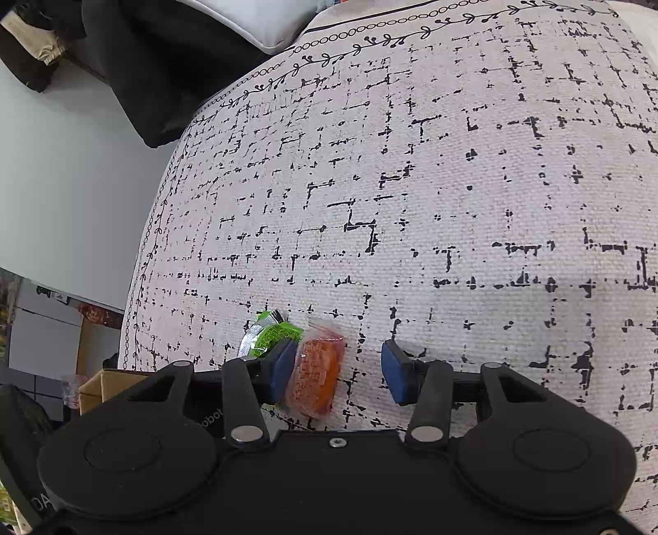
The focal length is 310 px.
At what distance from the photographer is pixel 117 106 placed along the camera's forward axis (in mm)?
993

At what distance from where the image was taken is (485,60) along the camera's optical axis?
17.3cm

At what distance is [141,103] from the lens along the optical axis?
0.38 m

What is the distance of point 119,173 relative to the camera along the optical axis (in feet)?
3.51

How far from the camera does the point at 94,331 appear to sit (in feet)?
5.53

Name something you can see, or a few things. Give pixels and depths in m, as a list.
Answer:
- orange snack packet (316, 375): 0.172 m
- box (107, 382): 0.187 m

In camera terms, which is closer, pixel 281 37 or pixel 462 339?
pixel 462 339

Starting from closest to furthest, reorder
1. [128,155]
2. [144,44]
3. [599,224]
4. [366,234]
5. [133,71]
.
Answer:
[599,224] < [366,234] < [144,44] < [133,71] < [128,155]

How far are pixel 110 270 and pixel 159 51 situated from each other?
109.8 centimetres

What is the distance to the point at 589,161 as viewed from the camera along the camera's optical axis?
120 millimetres

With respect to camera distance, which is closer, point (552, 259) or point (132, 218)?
point (552, 259)

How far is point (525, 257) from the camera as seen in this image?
0.437 feet

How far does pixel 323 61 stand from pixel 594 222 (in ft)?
0.99

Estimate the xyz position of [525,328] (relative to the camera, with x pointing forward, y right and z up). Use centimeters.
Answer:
(12.4, 8.9, -2.7)

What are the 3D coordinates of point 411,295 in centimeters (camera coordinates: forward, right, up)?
(16.7, 4.1, -1.4)

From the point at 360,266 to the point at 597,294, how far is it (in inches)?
5.48

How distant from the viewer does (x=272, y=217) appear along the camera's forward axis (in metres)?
0.25

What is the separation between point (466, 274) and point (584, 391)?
0.287ft
